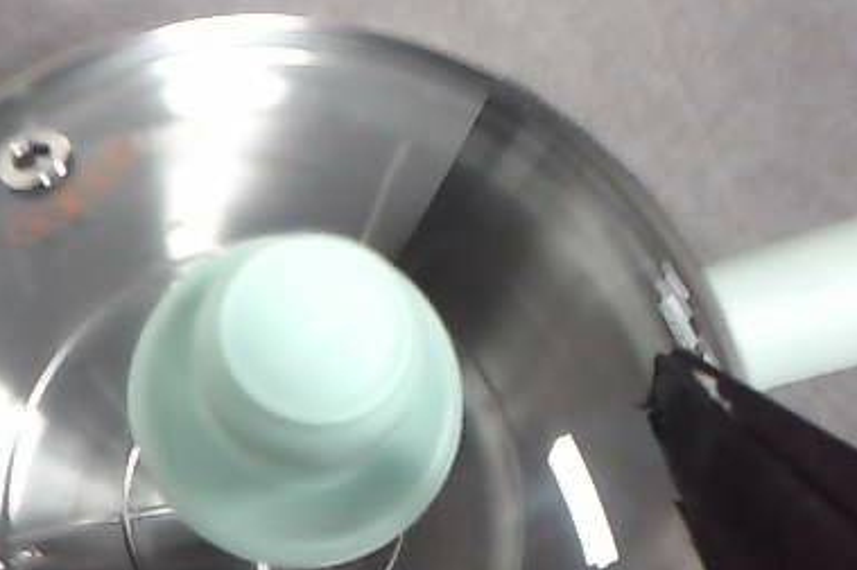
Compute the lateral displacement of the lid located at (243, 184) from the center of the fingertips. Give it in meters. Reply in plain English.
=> The side offset from the fingertips to the lid located at (243, 184) works out to 0.013 m left.
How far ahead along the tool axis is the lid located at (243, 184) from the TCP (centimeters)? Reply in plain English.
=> The fingertips would draw level with the lid located at (243, 184) after a forward move of 8.2 cm.
